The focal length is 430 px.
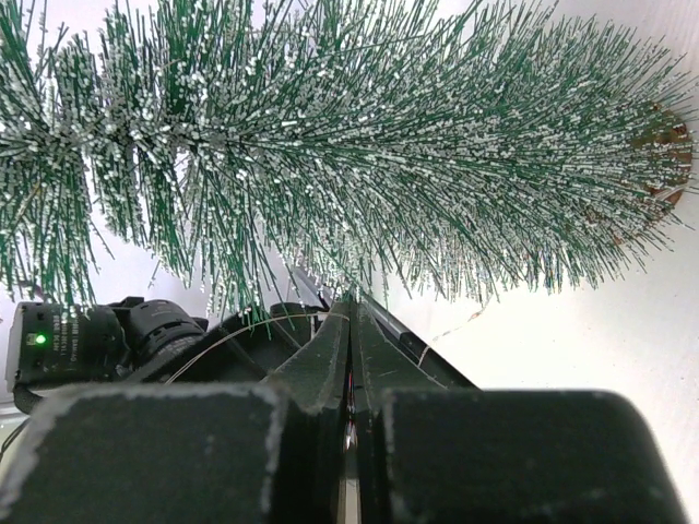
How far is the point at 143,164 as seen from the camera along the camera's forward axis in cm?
11.4

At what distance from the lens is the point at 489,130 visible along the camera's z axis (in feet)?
0.511

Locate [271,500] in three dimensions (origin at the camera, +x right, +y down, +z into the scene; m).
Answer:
(-0.006, 0.018, 0.032)

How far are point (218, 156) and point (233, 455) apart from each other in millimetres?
105

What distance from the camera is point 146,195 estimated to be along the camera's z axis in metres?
0.116

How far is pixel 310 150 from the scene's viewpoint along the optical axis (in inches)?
5.23

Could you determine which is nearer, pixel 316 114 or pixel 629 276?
pixel 316 114

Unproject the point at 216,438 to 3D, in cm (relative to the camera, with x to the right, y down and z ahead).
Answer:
(-1.0, 1.3, 3.2)

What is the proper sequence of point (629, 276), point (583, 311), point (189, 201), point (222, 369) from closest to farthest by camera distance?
point (189, 201), point (222, 369), point (629, 276), point (583, 311)

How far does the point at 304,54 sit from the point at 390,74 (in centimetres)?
3.0

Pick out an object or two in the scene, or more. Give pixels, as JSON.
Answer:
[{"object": "thin wire string", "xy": [249, 326]}]

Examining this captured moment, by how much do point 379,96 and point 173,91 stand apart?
0.062 m

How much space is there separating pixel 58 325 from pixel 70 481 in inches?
11.40

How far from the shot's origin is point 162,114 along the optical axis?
0.367 feet

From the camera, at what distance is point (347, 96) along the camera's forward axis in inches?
5.22

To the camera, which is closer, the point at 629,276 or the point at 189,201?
the point at 189,201

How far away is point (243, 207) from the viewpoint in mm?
129

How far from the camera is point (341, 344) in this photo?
0.104 m
